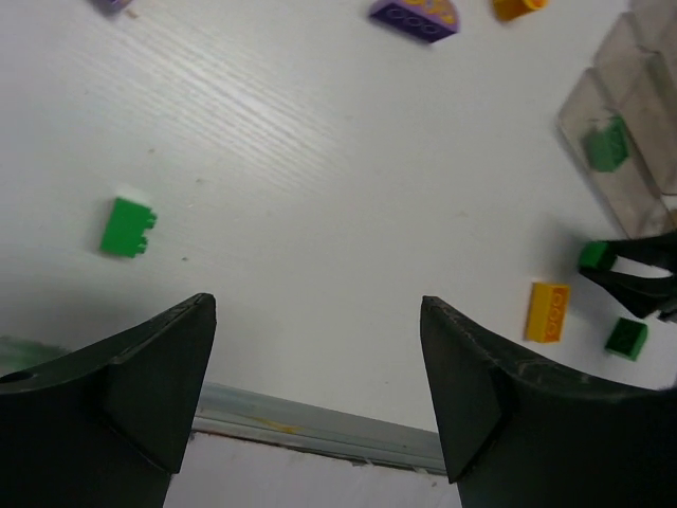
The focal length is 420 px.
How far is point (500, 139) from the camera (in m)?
0.39
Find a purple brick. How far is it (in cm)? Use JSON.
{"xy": [428, 20], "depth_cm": 30.3}
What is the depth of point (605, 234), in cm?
49.7
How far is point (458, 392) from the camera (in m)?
0.10
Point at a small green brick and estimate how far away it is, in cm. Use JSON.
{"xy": [596, 256], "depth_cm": 46.9}
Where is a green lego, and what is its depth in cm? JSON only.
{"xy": [130, 219], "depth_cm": 24.1}
